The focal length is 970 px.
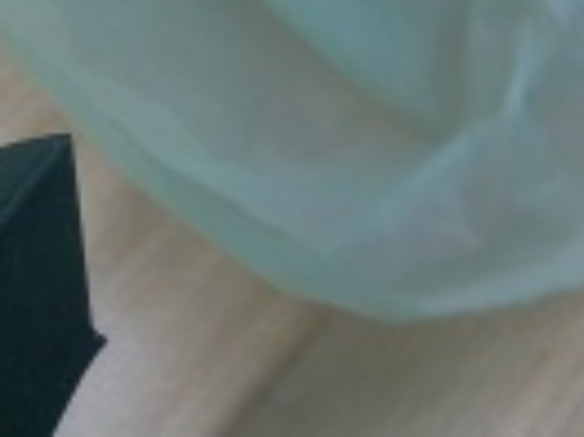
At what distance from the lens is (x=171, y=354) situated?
0.415 feet

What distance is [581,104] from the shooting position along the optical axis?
0.435 feet

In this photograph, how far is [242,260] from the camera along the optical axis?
132mm

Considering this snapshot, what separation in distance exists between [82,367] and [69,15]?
6.0 cm

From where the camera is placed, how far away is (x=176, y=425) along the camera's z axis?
0.122 meters

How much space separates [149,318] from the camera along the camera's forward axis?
0.424ft

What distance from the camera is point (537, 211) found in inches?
4.77

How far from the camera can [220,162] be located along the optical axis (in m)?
0.129

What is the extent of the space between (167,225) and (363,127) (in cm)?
3.0

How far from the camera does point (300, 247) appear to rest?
131mm

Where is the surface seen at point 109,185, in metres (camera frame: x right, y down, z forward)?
(-0.024, -0.005, 0.132)

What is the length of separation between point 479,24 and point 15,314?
8.6 cm

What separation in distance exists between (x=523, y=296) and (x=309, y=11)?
5.2 cm

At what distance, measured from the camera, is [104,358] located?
0.127 m

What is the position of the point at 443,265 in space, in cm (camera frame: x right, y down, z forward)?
(2.0, 0.6, 12.6)

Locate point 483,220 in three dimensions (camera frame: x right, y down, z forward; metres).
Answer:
(0.024, 0.000, 0.120)

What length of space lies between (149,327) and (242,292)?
0.013m

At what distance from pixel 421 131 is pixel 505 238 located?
20 mm
